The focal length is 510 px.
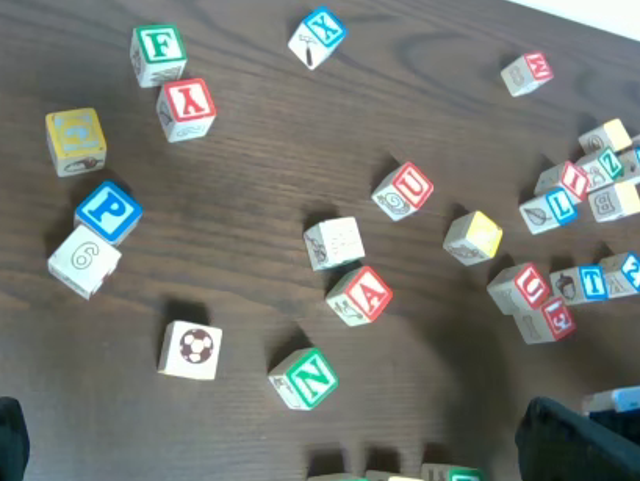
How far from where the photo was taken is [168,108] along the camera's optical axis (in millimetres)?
336

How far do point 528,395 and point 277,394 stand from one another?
0.742ft

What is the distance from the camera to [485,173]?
49.3 cm

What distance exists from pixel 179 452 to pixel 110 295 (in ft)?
0.350

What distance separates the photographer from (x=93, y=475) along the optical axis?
28.0cm

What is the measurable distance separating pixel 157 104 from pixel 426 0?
311 mm

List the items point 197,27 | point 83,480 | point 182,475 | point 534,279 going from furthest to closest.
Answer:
point 534,279 > point 197,27 > point 182,475 > point 83,480

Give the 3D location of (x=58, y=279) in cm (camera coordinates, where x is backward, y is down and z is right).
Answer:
(-29.9, 2.4, -16.2)

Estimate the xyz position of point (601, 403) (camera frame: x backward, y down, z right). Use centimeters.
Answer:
(-28.8, 8.8, 15.1)

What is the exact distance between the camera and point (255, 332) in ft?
1.144

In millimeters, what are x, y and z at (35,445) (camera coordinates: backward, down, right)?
(-270, 116, -161)

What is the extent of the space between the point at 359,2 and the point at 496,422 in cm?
38.8

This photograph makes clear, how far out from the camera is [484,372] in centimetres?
42.8

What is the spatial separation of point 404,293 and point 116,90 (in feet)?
0.874

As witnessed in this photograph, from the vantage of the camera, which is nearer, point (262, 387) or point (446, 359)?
point (262, 387)

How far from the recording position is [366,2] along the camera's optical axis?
1.597ft

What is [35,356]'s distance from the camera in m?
0.282

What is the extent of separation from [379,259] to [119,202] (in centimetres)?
20.6

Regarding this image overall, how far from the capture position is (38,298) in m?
0.291

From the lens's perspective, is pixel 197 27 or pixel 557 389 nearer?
pixel 197 27

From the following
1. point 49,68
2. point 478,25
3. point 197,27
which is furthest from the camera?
point 478,25

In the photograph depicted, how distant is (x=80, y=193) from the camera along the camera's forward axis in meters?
0.320

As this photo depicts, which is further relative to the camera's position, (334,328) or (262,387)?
(334,328)
